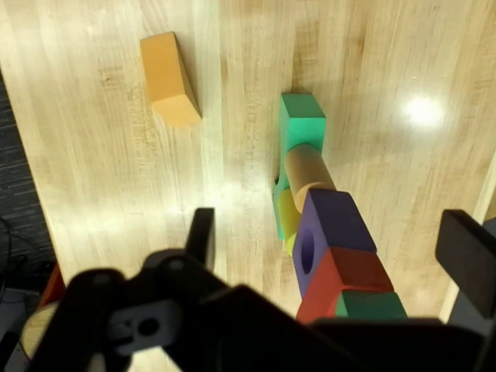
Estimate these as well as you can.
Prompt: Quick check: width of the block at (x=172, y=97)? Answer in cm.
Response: 4.3 cm.

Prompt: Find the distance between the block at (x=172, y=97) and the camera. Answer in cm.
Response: 40.7 cm.

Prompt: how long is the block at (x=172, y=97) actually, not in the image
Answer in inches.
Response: 3.9 in.

